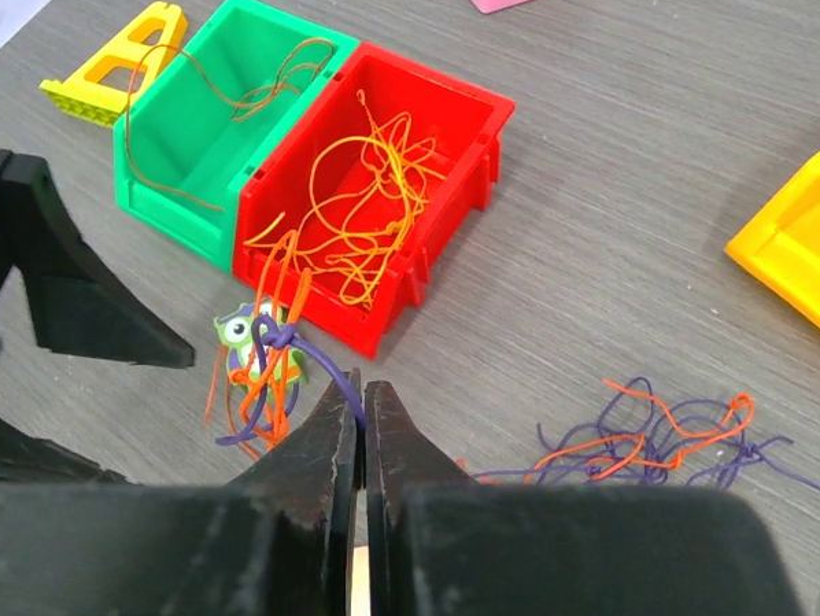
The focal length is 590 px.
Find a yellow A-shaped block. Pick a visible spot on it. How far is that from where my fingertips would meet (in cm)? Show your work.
Where the fingertips would meet: pixel (361, 390), depth ~ 14.9 cm
Yellow A-shaped block: pixel (85, 98), depth ~ 50.8 cm
Ahead = object depth - fingertip depth = 50.8 - 14.9 = 35.9 cm
Right of the fingertips ~ -24.6 cm
Down from the fingertips ~ -21.1 cm
Distance = sqrt(ahead**2 + right**2 + down**2) = sqrt(35.9**2 + (-24.6)**2 + (-21.1)**2) = 48.4 cm
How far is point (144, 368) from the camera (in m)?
0.433
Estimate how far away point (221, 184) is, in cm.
48.1
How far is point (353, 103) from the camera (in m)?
0.416
